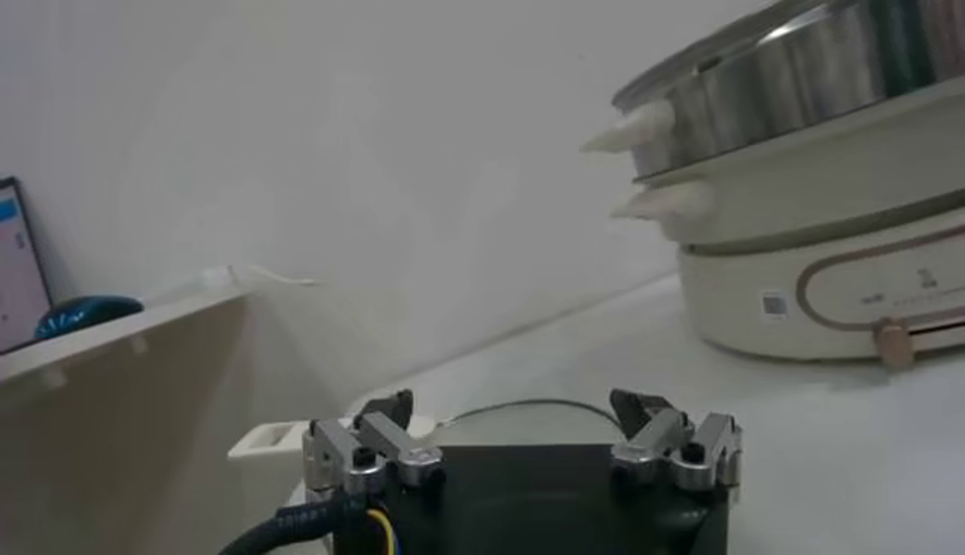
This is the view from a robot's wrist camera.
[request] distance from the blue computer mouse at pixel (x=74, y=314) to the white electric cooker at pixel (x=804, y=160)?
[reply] 658mm
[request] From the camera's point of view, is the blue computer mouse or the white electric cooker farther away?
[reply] the blue computer mouse
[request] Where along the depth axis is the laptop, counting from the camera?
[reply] 760mm
